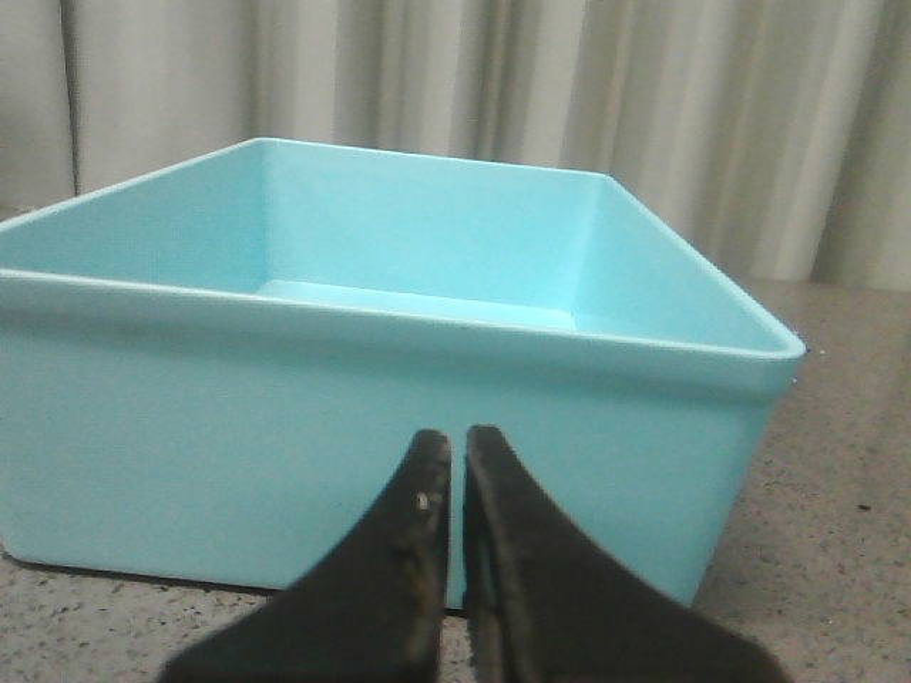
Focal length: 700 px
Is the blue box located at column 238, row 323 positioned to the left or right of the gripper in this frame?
left

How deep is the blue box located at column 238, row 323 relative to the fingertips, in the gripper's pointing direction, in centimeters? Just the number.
7.9

